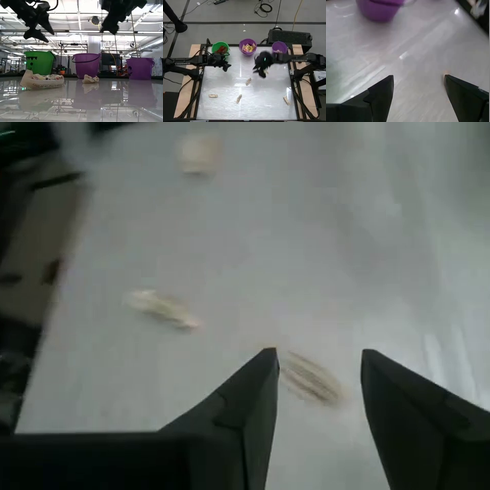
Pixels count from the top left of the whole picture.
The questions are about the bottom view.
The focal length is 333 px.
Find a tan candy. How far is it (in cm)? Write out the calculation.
Position in the image: (312, 376)
Endpoints: (301, 396), (320, 366)
Size in the image = √((320 − 301)² + (396 − 366)²) = 36 px
Real size ≈ 3.2 cm
Depth = focal length × real size ÷ size in the image = 333 × 3.2 ÷ 36 = 29.6 cm
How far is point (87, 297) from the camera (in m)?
0.413
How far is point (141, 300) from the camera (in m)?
0.373
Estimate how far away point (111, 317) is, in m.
0.390
